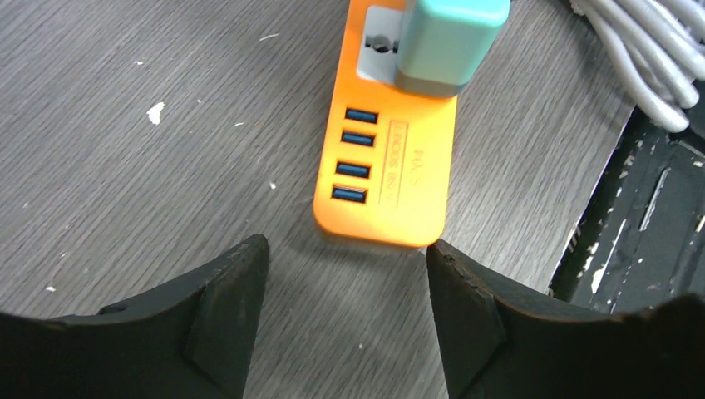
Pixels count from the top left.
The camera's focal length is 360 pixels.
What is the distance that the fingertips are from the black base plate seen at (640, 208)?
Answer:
147 millimeters
